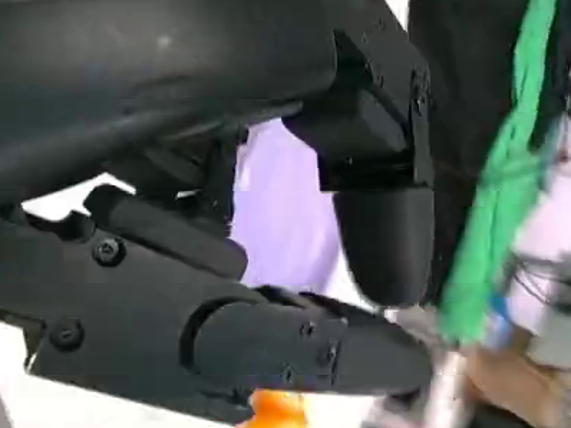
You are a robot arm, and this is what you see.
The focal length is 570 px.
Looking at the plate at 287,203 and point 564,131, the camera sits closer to the plate at 287,203.
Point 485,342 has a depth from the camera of 1.27 metres.
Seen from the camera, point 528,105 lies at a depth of 0.91 metres.
